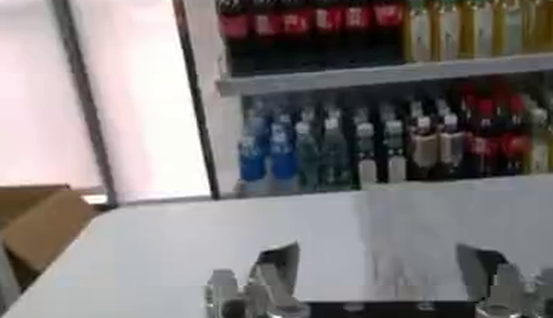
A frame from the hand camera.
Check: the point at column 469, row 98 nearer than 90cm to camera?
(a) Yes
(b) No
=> (b)
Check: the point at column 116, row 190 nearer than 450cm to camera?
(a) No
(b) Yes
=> (b)
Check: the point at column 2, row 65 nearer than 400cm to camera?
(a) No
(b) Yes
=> (b)
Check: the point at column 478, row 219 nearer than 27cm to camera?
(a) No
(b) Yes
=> (a)
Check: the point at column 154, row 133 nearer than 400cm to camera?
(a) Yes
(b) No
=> (a)
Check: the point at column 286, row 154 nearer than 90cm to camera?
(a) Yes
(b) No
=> (b)
